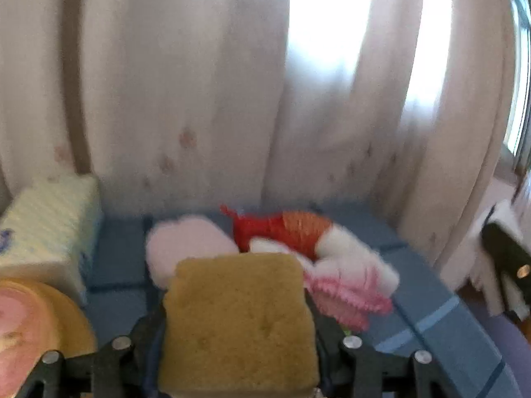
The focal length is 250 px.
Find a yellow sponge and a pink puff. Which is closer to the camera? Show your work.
Yellow sponge: at (240, 320), depth: about 8.5 cm
Pink puff: at (187, 241), depth: about 18.8 cm
Comparison: 8.5 < 18.8
Closer: yellow sponge
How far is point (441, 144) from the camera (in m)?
0.216
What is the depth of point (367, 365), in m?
0.061
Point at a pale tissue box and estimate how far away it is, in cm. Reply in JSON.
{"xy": [43, 229], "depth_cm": 14.6}
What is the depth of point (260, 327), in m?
0.082
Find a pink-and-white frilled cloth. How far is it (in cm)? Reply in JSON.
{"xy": [347, 282], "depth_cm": 15.5}
